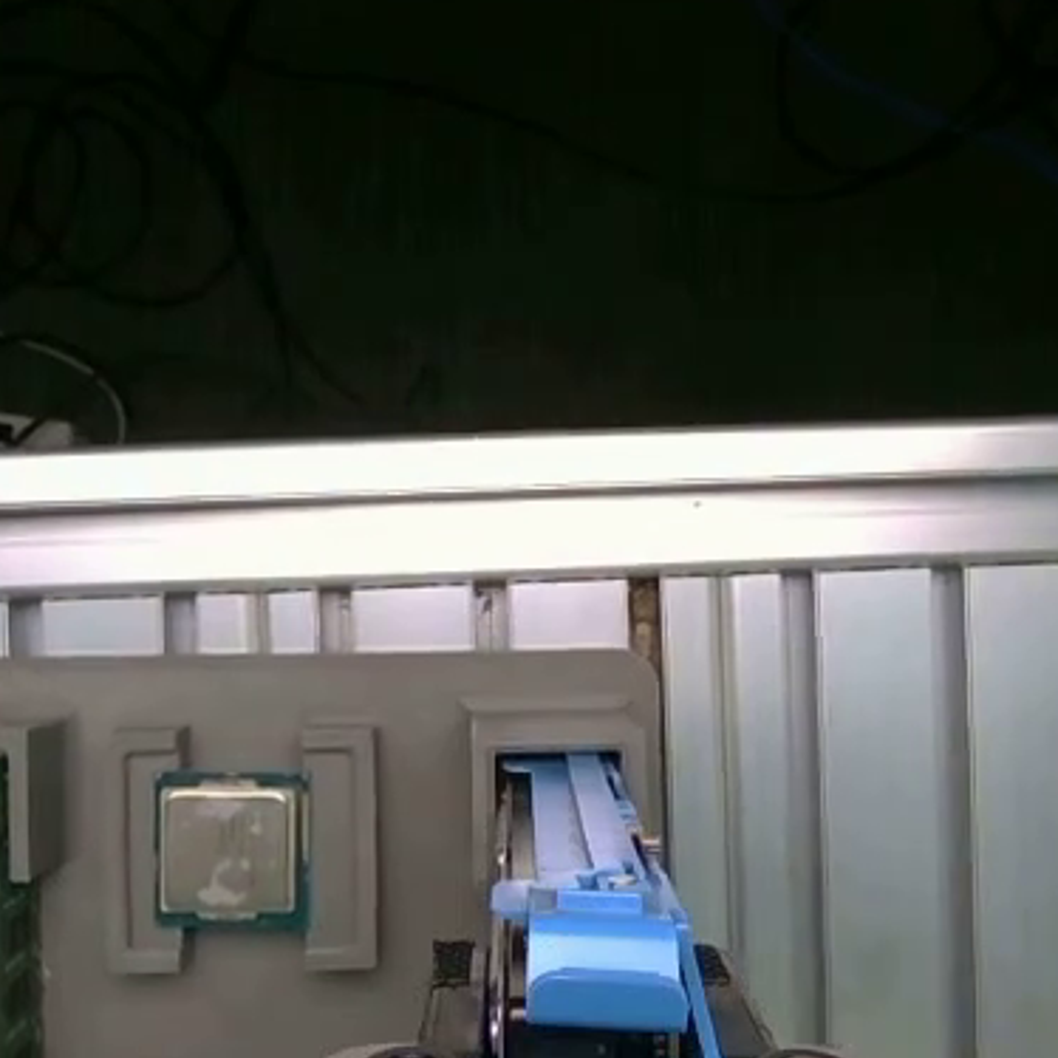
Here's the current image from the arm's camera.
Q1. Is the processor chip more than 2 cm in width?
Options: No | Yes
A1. Yes

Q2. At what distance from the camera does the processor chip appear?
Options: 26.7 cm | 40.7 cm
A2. 26.7 cm

